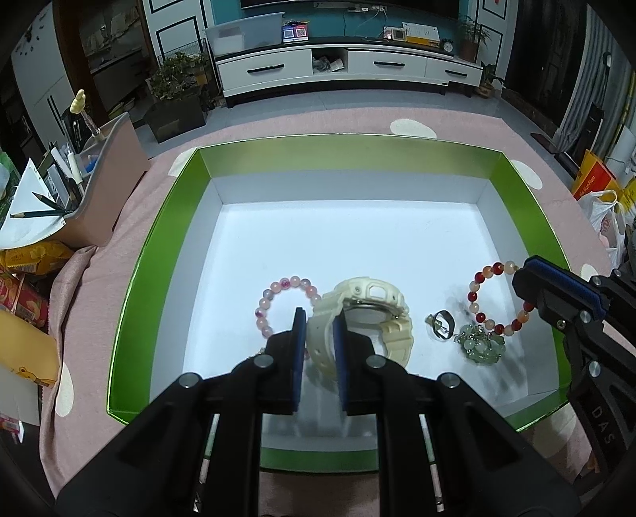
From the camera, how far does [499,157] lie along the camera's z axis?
167 mm

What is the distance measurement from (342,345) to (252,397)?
0.043 m

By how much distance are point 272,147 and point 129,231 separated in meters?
0.205

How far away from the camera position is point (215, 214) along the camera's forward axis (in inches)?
8.58

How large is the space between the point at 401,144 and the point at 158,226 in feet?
0.614

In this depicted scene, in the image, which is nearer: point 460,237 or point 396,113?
point 460,237

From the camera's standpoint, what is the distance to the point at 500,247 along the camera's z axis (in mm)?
182

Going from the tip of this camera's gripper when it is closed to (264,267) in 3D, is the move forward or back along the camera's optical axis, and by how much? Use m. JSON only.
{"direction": "forward", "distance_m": 0.063}

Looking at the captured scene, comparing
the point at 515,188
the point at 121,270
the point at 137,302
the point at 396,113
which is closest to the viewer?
the point at 137,302

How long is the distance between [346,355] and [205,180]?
0.185 m

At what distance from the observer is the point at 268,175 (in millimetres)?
204

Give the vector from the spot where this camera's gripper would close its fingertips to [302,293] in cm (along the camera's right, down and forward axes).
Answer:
(-1.1, -0.4, 4.9)

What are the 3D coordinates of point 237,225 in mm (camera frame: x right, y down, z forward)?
(-75, -24, 219)

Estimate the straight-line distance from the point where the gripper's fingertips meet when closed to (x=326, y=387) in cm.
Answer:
5.4

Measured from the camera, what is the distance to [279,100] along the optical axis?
1396mm

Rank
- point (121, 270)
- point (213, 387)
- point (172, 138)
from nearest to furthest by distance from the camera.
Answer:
point (213, 387)
point (121, 270)
point (172, 138)

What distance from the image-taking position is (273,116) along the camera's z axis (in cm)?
126.6

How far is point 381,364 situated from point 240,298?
5.15 inches

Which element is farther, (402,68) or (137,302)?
(402,68)

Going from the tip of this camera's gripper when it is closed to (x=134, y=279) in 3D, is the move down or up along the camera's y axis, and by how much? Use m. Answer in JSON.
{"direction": "up", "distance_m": 0.019}

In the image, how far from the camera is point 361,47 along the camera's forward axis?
3.823 feet

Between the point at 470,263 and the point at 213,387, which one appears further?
the point at 470,263

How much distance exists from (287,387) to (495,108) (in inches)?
100.11

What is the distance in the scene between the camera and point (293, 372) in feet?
0.249

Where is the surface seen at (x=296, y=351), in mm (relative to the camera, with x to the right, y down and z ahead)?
(-8, 38, 87)

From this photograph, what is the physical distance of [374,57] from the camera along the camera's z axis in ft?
4.031

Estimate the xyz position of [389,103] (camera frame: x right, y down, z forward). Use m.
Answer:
(0.470, -0.969, 1.337)
